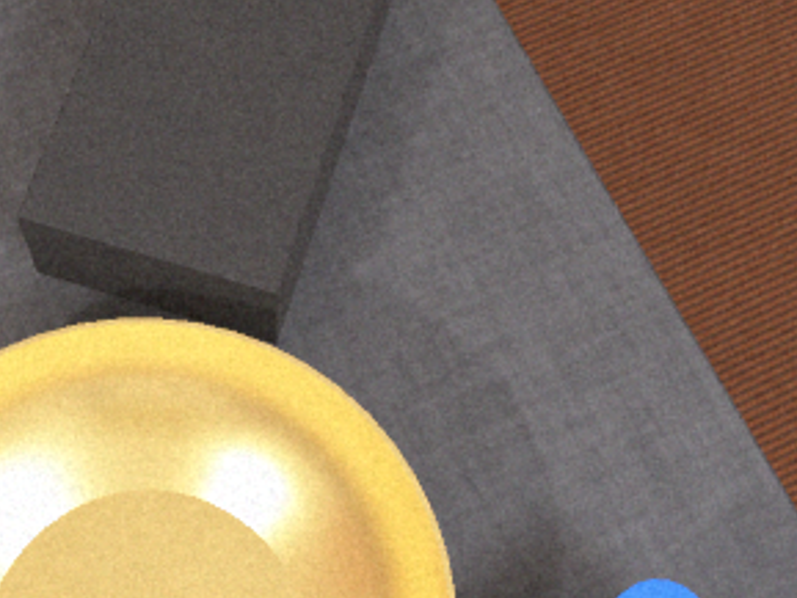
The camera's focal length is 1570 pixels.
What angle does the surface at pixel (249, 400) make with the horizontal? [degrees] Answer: 47°
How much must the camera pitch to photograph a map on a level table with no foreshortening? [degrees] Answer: 21°
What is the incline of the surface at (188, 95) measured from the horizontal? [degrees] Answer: 0°
